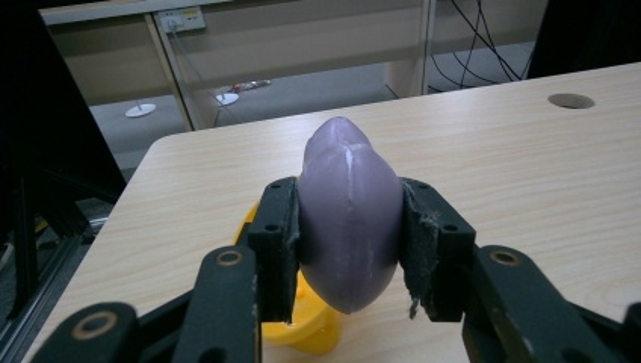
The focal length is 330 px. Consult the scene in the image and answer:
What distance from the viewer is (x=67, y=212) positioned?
1.165 m

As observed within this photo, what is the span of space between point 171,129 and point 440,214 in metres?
2.382

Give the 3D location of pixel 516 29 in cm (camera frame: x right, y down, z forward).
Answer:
(96.4, -75.1, 160.5)

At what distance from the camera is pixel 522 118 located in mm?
403

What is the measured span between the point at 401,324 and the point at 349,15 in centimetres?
148.8

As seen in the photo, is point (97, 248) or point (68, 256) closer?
point (97, 248)

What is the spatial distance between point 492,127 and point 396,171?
0.495 ft

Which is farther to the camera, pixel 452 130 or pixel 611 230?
pixel 452 130

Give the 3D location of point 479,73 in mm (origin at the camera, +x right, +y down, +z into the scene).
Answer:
(1024, -697, 2099)

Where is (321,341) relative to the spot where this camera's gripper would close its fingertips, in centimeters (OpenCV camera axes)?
(-0.9, 8.1, 6.8)

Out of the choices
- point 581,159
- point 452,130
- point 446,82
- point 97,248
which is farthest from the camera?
point 446,82

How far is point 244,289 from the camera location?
0.061 meters

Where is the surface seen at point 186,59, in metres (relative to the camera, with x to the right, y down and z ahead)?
(-0.689, -0.627, 1.679)

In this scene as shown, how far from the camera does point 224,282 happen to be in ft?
0.205

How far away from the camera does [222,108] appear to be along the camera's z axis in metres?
2.439

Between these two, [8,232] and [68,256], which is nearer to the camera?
[8,232]

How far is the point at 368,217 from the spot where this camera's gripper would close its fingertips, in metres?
0.032

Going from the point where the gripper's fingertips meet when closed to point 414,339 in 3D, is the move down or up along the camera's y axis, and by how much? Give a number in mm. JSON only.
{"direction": "down", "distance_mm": 85}

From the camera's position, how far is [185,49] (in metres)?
1.649

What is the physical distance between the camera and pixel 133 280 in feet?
0.807

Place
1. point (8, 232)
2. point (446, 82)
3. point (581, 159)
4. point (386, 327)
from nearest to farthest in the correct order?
point (386, 327) < point (581, 159) < point (8, 232) < point (446, 82)

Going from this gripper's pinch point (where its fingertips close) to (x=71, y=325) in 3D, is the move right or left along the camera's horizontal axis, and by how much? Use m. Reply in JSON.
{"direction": "left", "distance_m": 0.049}

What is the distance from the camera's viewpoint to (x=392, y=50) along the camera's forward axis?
1.517m

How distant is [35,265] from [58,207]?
21.0 centimetres

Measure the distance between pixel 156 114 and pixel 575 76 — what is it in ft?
8.466

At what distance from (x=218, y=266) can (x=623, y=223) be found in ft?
1.033

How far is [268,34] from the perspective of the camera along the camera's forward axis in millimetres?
1532
